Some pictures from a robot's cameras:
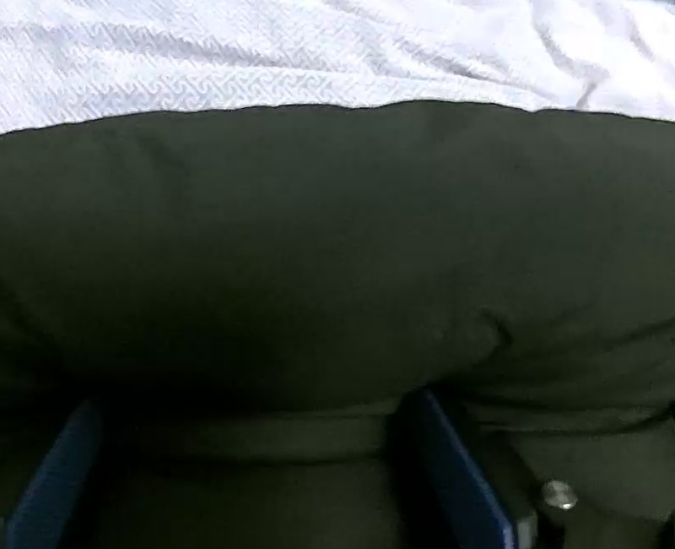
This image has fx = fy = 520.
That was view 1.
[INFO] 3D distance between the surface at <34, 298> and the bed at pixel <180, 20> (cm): 22.7
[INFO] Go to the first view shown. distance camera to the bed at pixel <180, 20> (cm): 25.1
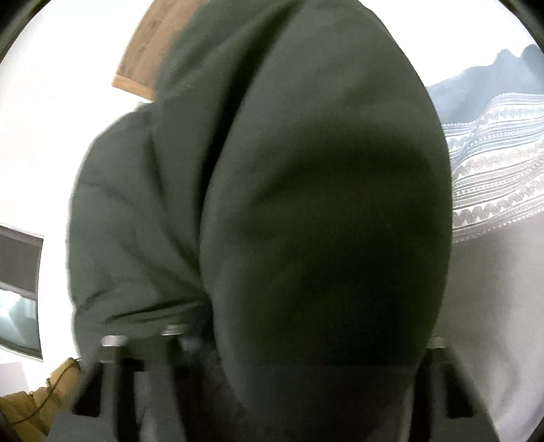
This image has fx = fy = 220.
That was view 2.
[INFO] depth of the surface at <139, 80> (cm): 110.5
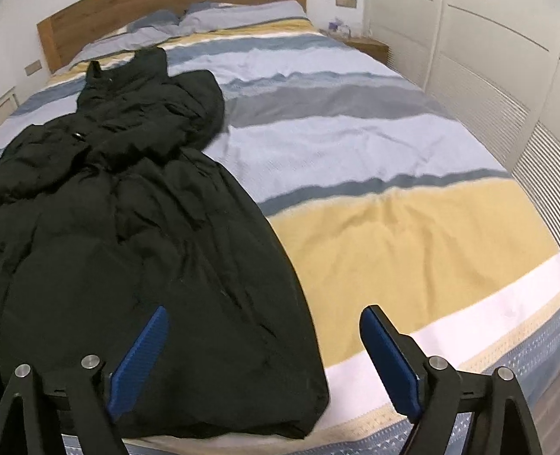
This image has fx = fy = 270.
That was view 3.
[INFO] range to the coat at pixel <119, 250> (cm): 21.1
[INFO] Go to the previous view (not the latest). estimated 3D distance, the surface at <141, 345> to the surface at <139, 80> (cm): 176.2
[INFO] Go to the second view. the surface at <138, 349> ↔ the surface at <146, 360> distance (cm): 0.7
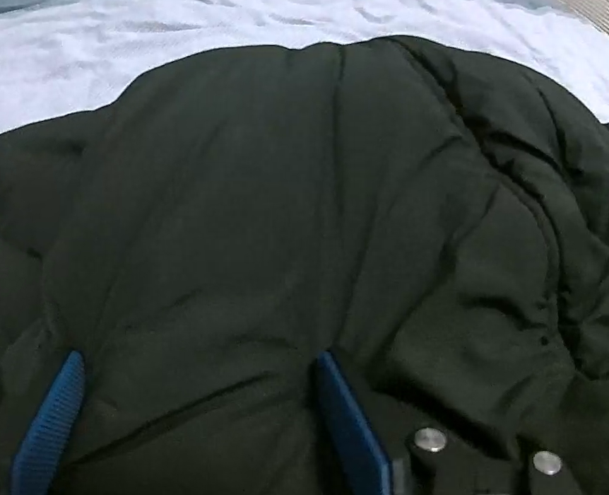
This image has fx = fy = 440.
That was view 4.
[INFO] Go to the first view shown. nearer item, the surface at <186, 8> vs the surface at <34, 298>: surface at <34, 298>
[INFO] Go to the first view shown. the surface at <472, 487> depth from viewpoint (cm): 8.3
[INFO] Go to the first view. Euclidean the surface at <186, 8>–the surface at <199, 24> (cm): 1.6
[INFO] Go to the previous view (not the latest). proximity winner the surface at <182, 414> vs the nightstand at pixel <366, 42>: surface at <182, 414>
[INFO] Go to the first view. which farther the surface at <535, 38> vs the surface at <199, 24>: surface at <535, 38>
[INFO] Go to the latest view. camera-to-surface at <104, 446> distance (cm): 8.9
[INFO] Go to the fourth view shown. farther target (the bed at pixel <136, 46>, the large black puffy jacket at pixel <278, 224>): bed
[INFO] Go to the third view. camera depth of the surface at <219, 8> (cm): 109.8
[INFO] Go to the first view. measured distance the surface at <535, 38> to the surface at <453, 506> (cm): 32.1
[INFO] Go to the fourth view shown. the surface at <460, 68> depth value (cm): 16.6
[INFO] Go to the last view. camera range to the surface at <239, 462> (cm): 9.4
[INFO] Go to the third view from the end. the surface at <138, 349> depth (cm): 6.0
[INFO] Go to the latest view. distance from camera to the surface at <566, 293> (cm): 13.1
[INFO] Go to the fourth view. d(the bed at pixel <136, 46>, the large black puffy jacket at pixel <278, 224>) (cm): 33.9
